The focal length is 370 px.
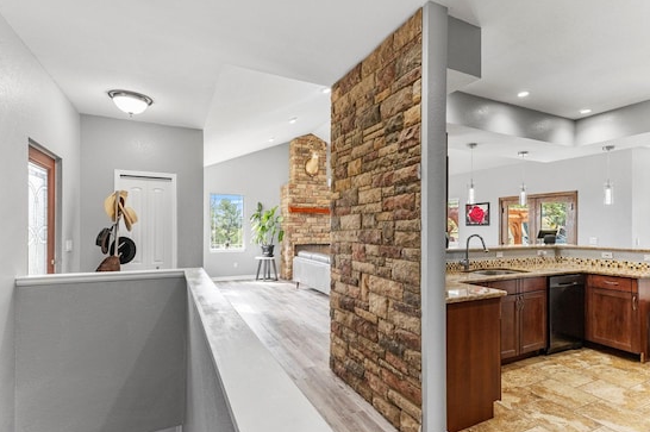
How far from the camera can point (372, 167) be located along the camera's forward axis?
9.10 feet

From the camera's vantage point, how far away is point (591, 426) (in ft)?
7.79

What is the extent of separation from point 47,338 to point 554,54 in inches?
178

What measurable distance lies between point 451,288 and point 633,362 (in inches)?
95.9

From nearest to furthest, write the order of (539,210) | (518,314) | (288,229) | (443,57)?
(443,57) → (518,314) → (539,210) → (288,229)

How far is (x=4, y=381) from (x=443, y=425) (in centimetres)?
296

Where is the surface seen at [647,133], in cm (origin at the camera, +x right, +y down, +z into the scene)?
(351, -89, 382)

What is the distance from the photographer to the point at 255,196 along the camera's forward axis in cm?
952

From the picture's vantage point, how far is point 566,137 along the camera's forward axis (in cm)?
447

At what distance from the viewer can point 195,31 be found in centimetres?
259

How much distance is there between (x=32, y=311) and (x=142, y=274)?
75 cm

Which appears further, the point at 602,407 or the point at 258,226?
the point at 258,226

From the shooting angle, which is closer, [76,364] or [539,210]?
[76,364]

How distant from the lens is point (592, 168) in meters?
6.06

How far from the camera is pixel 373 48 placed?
107 inches

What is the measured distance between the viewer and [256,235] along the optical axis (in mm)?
9284

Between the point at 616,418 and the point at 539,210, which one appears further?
the point at 539,210

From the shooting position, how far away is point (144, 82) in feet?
11.6

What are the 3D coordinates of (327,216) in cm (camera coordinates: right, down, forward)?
(9, 0, 935)

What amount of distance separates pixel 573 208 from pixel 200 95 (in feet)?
20.9

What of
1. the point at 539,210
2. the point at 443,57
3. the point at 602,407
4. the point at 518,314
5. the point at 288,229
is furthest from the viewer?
the point at 288,229

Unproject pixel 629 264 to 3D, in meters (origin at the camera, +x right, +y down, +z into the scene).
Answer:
(3.43, 0.55, 3.94)

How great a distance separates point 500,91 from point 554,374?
109 inches
